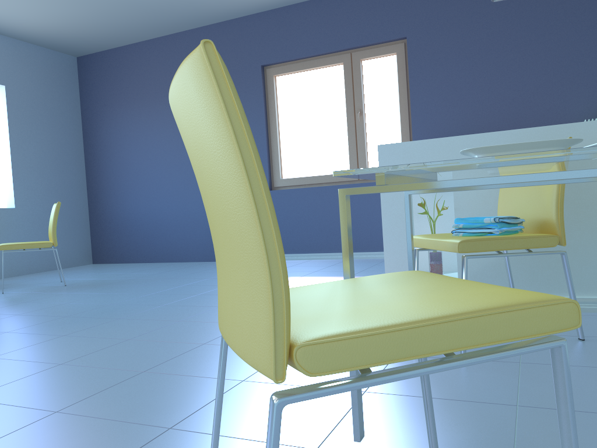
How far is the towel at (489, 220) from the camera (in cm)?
188.4
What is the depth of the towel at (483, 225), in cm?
188.6
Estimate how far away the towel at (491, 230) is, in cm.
188.4
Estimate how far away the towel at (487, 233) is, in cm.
188.9
